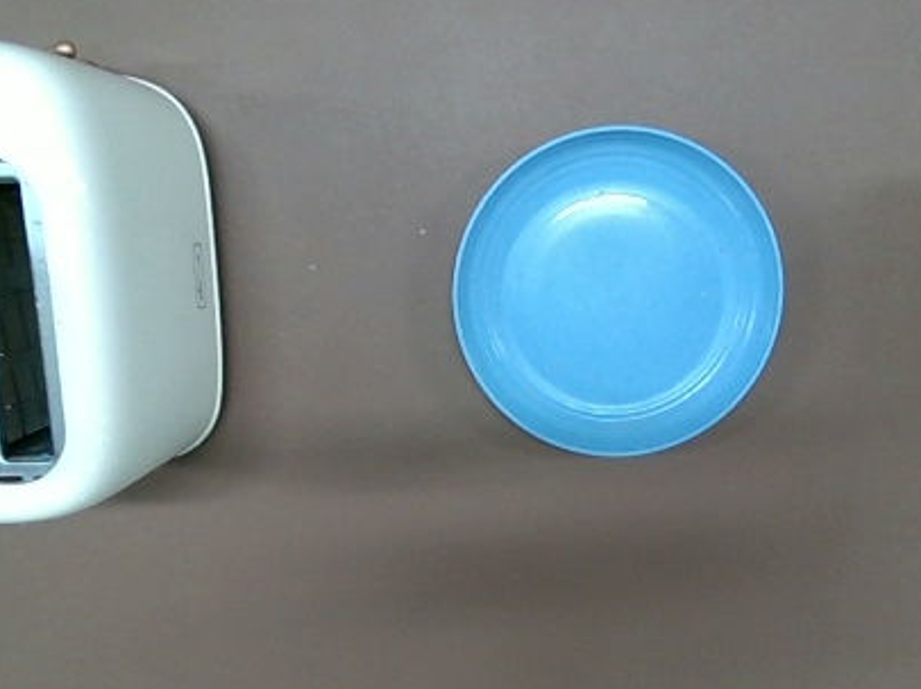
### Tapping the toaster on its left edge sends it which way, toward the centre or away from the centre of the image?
toward the centre

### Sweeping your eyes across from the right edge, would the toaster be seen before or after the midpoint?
after

